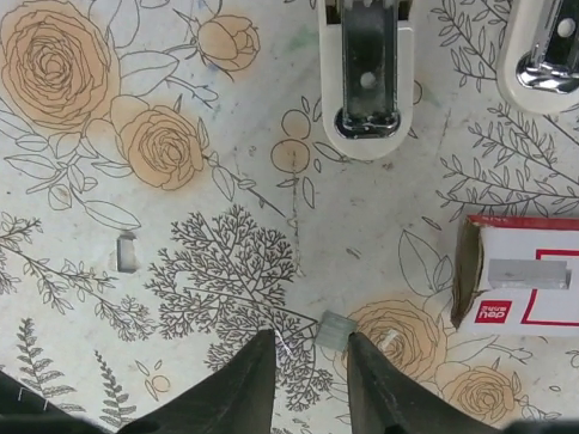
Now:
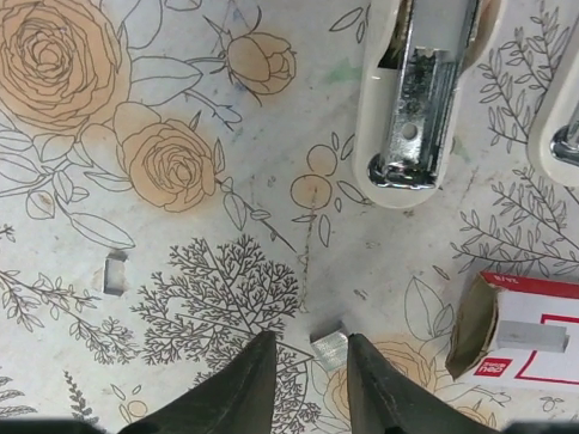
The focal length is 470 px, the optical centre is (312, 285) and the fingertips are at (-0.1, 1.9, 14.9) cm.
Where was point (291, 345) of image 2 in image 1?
[293, 311]
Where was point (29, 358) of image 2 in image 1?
[64, 339]
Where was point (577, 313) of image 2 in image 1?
[576, 246]
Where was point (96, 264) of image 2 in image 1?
[110, 246]
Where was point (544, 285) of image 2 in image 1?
[537, 220]
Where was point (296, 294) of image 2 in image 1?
[291, 259]
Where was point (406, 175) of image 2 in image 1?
[373, 124]
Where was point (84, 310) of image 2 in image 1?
[105, 290]
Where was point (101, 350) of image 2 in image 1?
[123, 328]
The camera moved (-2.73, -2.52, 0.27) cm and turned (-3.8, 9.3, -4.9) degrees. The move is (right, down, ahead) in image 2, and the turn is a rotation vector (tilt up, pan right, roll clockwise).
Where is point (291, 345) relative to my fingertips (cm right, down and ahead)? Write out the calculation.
In image 1: (293, 311)
Lens distortion: small
Corrected for the turn = (293, 311) rotated by (3.8, -9.3, 4.9) degrees = (215, 275)
Disparity in x = 215 − 291 = -76 px
Pixels from centre = 215 − 312 = -97 px
Depth = (focal length × move right − pixels from centre × move ahead) ÷ disparity = (470 × (-2.73) − (-97) × 0.27) ÷ (-76) = (-1283.1 − (-26.19)) ÷ (-76) = -1256.91 ÷ (-76) = 16.5 cm
Right of the camera = (x − centre x) × depth ÷ focal length = (291 − 312) × 16.5 ÷ 470 = -0.7 cm
Down from the camera = (y − centre y) × depth ÷ focal length = (345 − 285) × 16.5 ÷ 470 = 2.1 cm
Offset = (right, down, depth) − fingertips = (-0.7, 2.1, 16.5) − (-0.1, 1.9, 14.9) = (-0.6, 0.2, 1.6) cm
Is that point where the fingertips would close? maybe
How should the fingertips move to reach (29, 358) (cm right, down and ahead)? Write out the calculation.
In image 1: (64, 339)
Lens distortion: small
Corrected for the turn = (64, 339) rotated by (3.8, -9.3, 4.9) degrees = (-45, 285)
Disparity in x = -45 − 29 = -74 px
Pixels from centre = -45 − 312 = -357 px
Depth = (focal length × move right − pixels from centre × move ahead) ÷ disparity = (470 × (-2.73) − (-357) × 0.27) ÷ (-74) = (-1283.1 − (-96.39)) ÷ (-74) = -1186.71 ÷ (-74) = 16.0 cm
Right of the camera = (x − centre x) × depth ÷ focal length = (29 − 312) × 16.0 ÷ 470 = -9.6 cm
Down from the camera = (y − centre y) × depth ÷ focal length = (358 − 285) × 16.0 ÷ 470 = 2.5 cm
Offset = (right, down, depth) − fingertips = (-9.6, 2.5, 16.0) − (-0.1, 1.9, 14.9) = (-9.5, 0.6, 1.1) cm
Is that point where the fingertips would close? no
